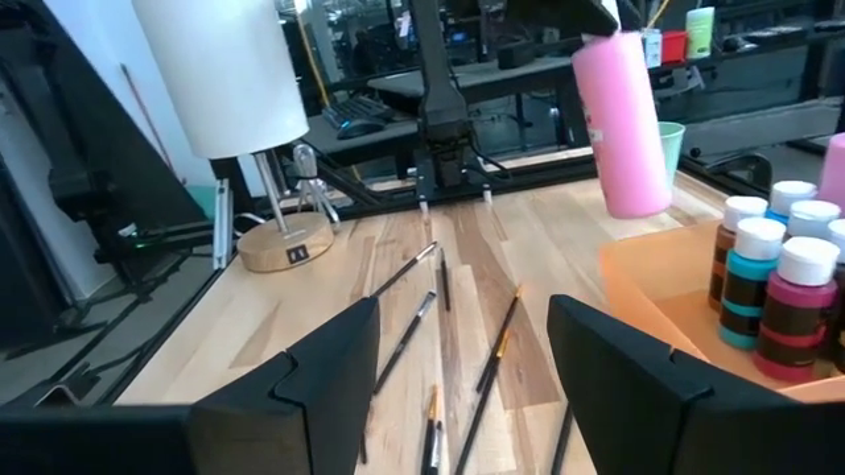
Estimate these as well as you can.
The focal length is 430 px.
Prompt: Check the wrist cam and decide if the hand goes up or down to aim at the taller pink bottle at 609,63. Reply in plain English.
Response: Up.

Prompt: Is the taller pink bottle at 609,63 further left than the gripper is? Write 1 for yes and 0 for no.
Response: 0

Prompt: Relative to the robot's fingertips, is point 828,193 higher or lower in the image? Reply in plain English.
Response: Point 828,193 is higher in the image.

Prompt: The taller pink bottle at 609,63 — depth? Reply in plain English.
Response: Around 11.9 inches.

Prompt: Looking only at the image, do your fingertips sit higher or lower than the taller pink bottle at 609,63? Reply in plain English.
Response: The fingertips are lower in the image.

